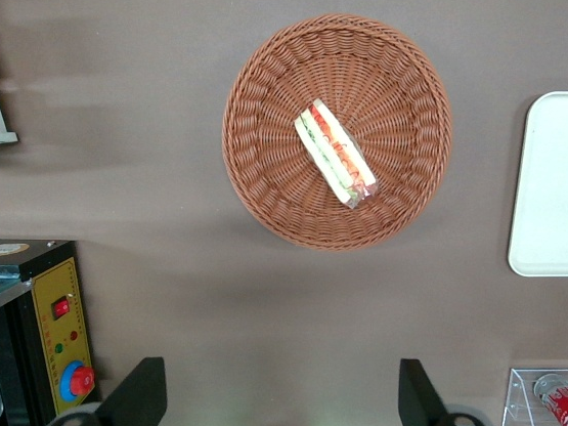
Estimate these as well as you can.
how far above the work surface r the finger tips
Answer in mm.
433 mm
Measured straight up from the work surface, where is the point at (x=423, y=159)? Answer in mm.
32 mm
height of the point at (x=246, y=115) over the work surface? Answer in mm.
29 mm
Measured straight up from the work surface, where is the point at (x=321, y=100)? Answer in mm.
35 mm
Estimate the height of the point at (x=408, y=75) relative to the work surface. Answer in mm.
35 mm
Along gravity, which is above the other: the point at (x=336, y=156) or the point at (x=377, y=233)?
the point at (x=336, y=156)
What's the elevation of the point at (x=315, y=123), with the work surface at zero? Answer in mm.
54 mm
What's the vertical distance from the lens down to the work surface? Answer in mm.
576 mm
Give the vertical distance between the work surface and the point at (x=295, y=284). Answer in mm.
0 mm
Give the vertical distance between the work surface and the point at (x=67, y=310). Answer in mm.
52 mm
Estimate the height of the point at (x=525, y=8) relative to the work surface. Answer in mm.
0 mm
